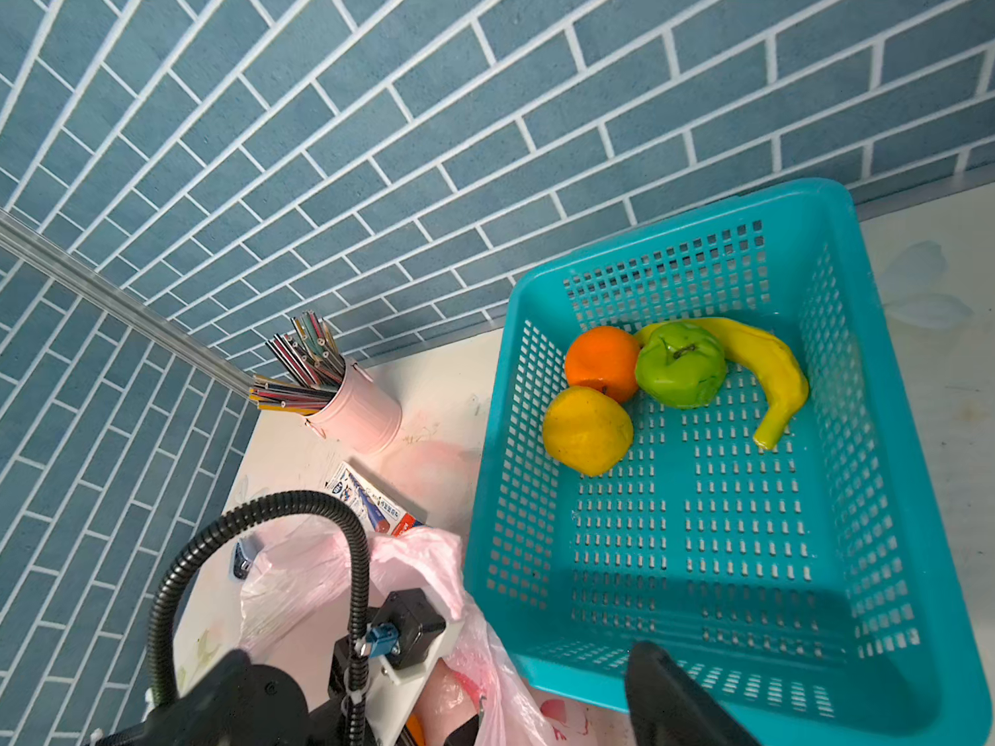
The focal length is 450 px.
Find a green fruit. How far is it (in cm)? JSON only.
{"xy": [679, 365], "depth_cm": 37.2}
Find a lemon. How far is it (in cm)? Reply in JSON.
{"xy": [587, 430], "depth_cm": 38.3}
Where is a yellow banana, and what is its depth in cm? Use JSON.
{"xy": [771, 383], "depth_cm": 36.0}
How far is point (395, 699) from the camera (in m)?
0.264
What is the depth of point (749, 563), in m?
0.336
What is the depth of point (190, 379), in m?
0.869
